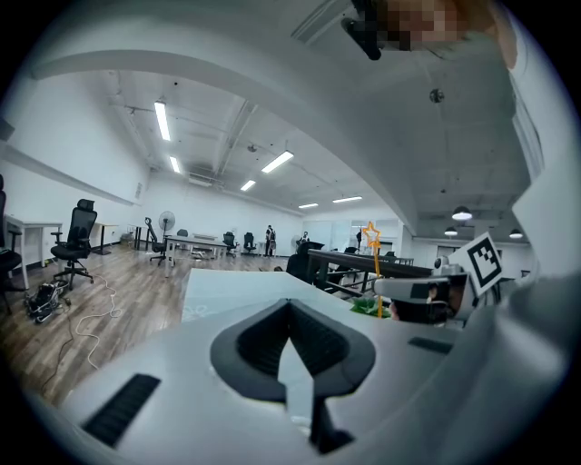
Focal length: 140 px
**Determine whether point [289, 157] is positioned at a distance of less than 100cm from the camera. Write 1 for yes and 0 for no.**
0

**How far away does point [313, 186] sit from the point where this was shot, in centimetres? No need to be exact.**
590cm

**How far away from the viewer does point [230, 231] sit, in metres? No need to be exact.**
5.84m

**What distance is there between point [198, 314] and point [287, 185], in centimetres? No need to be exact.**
622cm

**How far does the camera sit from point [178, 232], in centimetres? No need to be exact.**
444cm

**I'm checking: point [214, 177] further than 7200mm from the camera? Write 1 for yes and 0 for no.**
0

